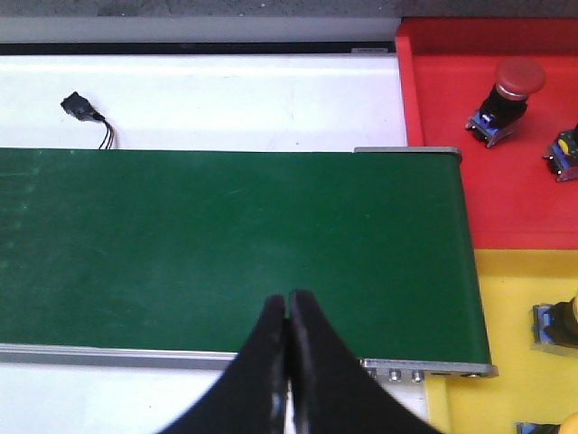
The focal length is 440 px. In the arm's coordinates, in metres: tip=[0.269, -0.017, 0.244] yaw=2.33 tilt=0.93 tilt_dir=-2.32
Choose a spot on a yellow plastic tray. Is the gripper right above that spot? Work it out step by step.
Yellow plastic tray: pixel (535, 389)
Going straight down, the gripper lands at: (320, 413)
Offset right in the image ≈ 0.145 m
Offset up in the image ≈ 0.018 m
Image right, in the arm's axes = (cos(yaw), sin(yaw)) = (cos(2.33), sin(2.33)) = (-0.688, 0.725)
Image up, in the arm's axes = (-sin(yaw), cos(yaw)) = (-0.725, -0.688)
Move = offset right × image right + offset up × image up = 0.145 × (-0.688, 0.725) + 0.018 × (-0.725, -0.688) = (-0.113, 0.093) m
New position = tip + move = (0.269, -0.017) + (-0.113, 0.093) = (0.156, 0.076) m
Length of the move = √((-0.113)² + 0.093²) = 0.146 m
Lined up (within 0.02 m)? 0.146 ≥ 0.02, so no
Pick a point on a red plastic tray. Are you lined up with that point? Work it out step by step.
Red plastic tray: pixel (518, 208)
Going straight down, the gripper lands at: (320, 413)
Offset right in the image ≈ 0.171 m
Offset up in the image ≈ 0.155 m
Image right, in the arm's axes = (cos(yaw), sin(yaw)) = (cos(2.33), sin(2.33)) = (-0.688, 0.725)
Image up, in the arm's axes = (-sin(yaw), cos(yaw)) = (-0.725, -0.688)
Move = offset right × image right + offset up × image up = 0.171 × (-0.688, 0.725) + 0.155 × (-0.725, -0.688) = (-0.230, 0.017) m
New position = tip + move = (0.269, -0.017) + (-0.230, 0.017) = (0.039, 0.000) m
Length of the move = √((-0.230)² + 0.017²) = 0.231 m
Lined up (within 0.02 m)? 0.231 ≥ 0.02, so no
